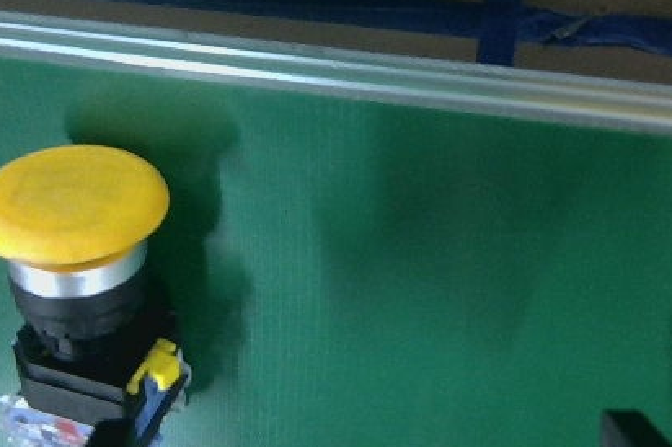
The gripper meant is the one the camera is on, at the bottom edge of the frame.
Query: Give me the in-plane correction for aiming the gripper at the yellow button at pixel column 64, row 208. [cm]
Result: left 6.2 cm / up 4.7 cm
